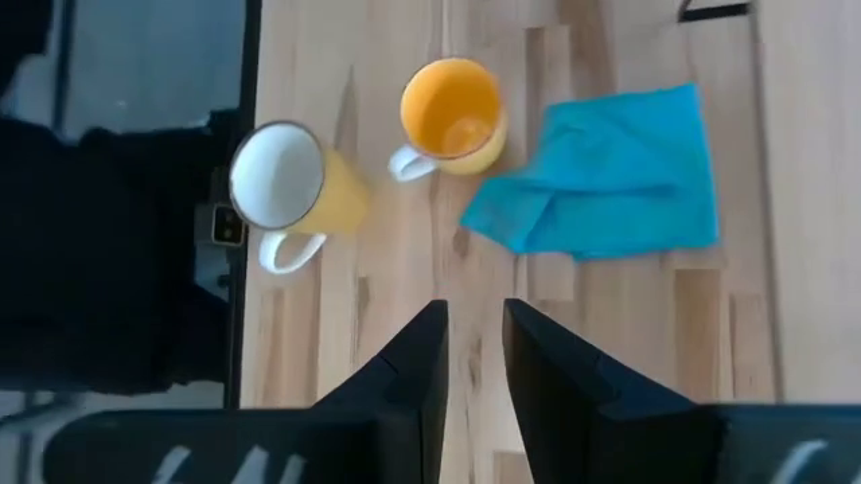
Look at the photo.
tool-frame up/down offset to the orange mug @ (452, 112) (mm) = 27 up
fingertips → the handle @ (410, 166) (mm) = 301
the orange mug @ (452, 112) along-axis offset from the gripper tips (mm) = 341
